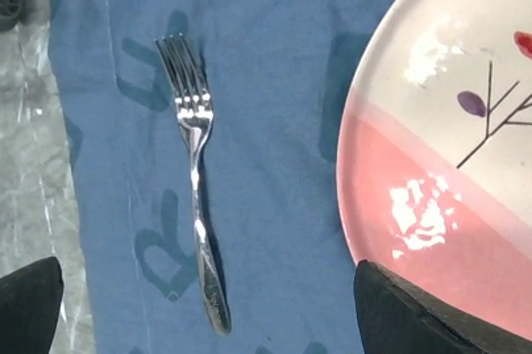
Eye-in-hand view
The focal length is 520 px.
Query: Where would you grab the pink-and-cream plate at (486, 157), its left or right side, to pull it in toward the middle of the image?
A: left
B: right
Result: A
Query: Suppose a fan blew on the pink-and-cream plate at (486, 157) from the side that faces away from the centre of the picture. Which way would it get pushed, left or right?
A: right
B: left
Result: B
